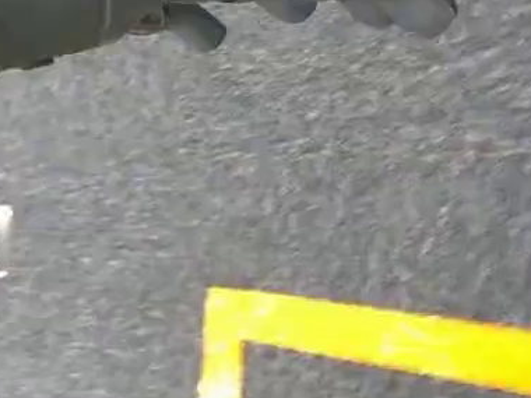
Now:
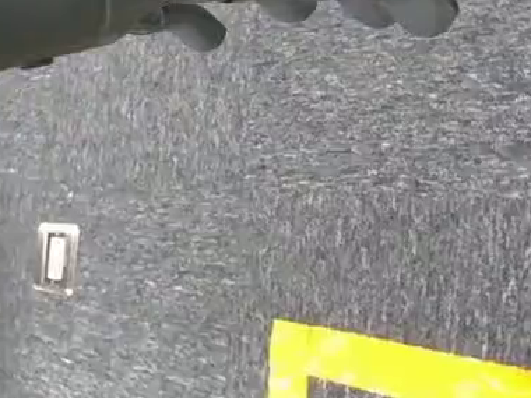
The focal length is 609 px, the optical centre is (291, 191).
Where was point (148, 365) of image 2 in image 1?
[85, 341]
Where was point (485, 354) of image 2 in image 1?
[406, 306]
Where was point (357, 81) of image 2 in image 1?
[283, 55]
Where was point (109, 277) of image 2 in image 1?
[43, 256]
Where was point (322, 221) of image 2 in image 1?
[252, 190]
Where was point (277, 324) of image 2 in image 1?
[211, 292]
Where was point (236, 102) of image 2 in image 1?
[168, 78]
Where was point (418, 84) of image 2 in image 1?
[340, 56]
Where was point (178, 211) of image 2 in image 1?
[111, 187]
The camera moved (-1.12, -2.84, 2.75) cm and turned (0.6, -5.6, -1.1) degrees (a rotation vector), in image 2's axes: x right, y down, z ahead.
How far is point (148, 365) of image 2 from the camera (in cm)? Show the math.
In image 1: (85, 341)
Lens distortion: small
Without the rotation = (85, 341) rotated by (-0.6, 5.6, 1.1) degrees = (146, 340)
Disparity in y = 340 - 365 = -25 px
Pixels from centre = 340 - 191 = 149 px
Depth = (focal length × move down - pixels from centre × move ahead) / disparity = (609 × (-2.84) - 149 × 2.75) / (-25) = (-1729.56 - 409.75) / (-25) = -2139.31 / (-25) = 85.6 cm
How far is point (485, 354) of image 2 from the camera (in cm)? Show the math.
In image 1: (406, 306)
Lens distortion: small
Without the rotation = (406, 306) rotated by (-0.6, 5.6, 1.1) degrees = (467, 318)
Disparity in y = 318 - 354 = -36 px
Pixels from centre = 318 - 191 = 127 px
Depth = (focal length × move down - pixels from centre × move ahead) / disparity = (609 × (-2.84) - 127 × 2.75) / (-36) = (-1729.56 - 349.25) / (-36) = -2078.81 / (-36) = 57.7 cm
